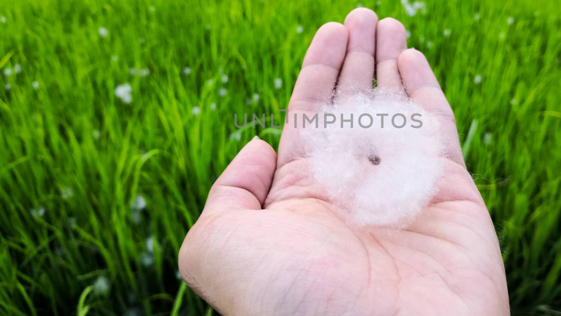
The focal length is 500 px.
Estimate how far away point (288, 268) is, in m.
0.15
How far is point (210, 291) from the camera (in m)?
0.16
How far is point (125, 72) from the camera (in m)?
0.26
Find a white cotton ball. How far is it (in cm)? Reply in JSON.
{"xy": [376, 155], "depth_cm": 22.6}
